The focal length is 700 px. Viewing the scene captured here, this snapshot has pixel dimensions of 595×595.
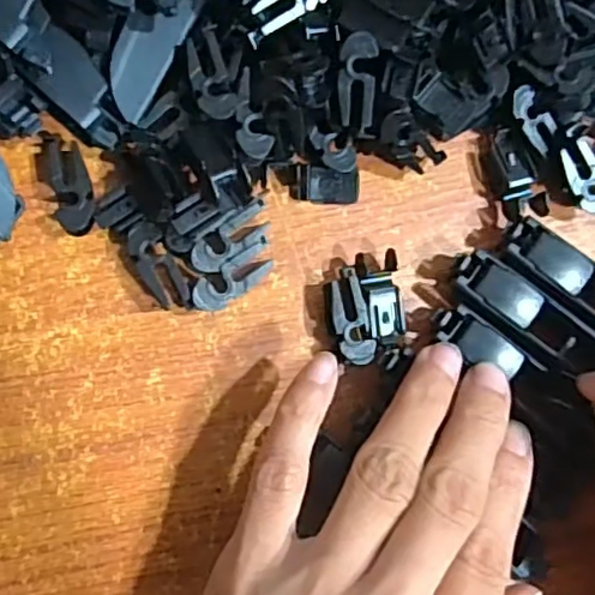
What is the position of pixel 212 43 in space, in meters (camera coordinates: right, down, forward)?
(-0.025, -0.073, 0.198)

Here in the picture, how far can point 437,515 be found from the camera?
0.173m

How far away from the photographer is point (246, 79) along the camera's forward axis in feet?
0.650

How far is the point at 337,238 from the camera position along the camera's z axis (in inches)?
8.79

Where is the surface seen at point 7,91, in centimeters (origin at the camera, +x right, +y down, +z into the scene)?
(-8.1, -5.7, 18.6)

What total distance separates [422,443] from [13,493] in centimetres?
11.6

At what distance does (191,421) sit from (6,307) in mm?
65

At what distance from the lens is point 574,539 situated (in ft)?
0.735

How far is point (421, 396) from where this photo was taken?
0.191 m

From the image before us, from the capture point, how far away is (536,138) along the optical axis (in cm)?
22.6

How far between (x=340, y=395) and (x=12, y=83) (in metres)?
0.132

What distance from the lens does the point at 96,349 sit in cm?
20.5

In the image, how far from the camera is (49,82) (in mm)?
191

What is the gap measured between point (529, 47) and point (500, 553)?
0.486 feet

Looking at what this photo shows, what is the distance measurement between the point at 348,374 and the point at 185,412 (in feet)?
0.169

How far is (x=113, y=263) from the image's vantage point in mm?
209

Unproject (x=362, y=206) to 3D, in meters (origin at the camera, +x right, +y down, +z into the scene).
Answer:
(0.020, -0.029, 0.226)

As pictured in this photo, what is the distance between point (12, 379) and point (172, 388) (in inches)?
1.84
